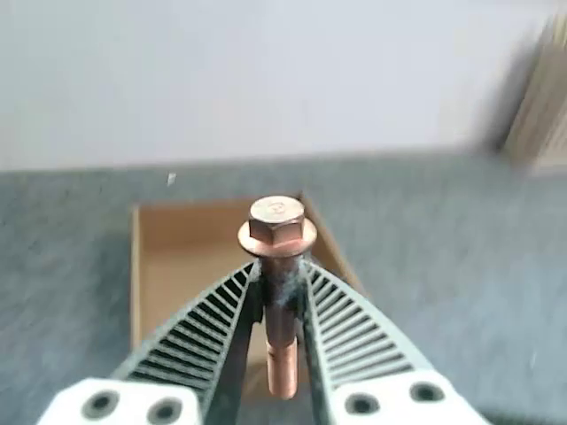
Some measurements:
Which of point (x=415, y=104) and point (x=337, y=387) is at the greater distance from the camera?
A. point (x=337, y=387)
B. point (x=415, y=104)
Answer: B. point (x=415, y=104)
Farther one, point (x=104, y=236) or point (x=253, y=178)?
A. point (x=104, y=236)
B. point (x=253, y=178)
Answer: B. point (x=253, y=178)
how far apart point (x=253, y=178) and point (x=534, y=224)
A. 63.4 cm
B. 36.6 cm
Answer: B. 36.6 cm
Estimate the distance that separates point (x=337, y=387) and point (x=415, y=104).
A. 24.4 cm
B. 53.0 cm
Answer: B. 53.0 cm
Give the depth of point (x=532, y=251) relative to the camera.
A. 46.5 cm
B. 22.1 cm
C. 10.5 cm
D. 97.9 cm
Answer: A. 46.5 cm
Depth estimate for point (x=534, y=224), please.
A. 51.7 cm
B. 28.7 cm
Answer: A. 51.7 cm
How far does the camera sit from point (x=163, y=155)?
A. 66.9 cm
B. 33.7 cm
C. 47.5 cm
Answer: C. 47.5 cm
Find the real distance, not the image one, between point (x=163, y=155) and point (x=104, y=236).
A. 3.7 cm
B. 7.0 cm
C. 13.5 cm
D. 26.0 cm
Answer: C. 13.5 cm
